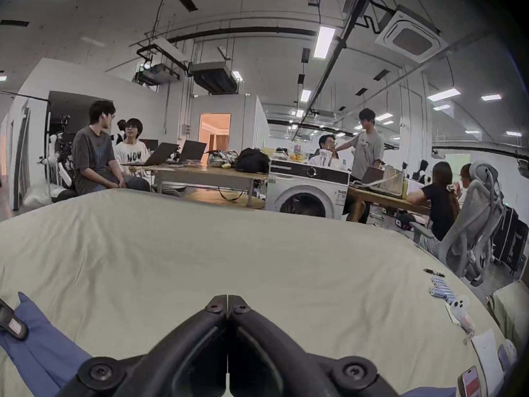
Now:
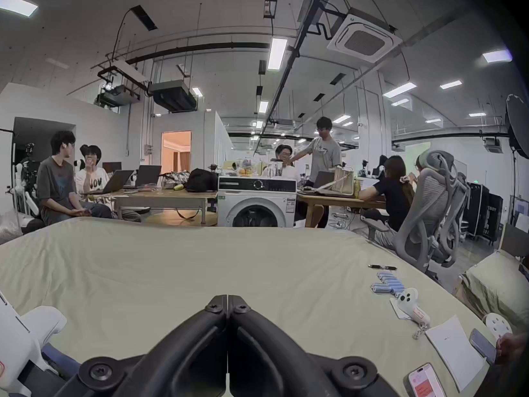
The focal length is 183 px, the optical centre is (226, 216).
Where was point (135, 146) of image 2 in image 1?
[173, 125]
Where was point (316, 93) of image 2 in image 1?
[359, 87]
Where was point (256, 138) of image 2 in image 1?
[295, 127]
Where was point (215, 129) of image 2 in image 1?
[256, 114]
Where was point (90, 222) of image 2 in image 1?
[127, 194]
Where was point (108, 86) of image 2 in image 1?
[147, 64]
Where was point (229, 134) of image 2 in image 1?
[268, 121]
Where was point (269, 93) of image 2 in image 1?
[312, 82]
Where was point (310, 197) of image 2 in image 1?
[361, 192]
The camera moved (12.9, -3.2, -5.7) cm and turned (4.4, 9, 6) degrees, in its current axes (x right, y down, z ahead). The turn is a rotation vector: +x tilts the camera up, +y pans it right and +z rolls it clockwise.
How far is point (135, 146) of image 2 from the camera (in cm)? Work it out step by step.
Match in image 1: (173, 125)
Lens distortion: too large to triangulate
Depth by eye ≈ 540.2 cm
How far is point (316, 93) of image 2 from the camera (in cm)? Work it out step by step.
Match in image 1: (359, 87)
Lens distortion: too large to triangulate
Depth by eye ≈ 651.7 cm
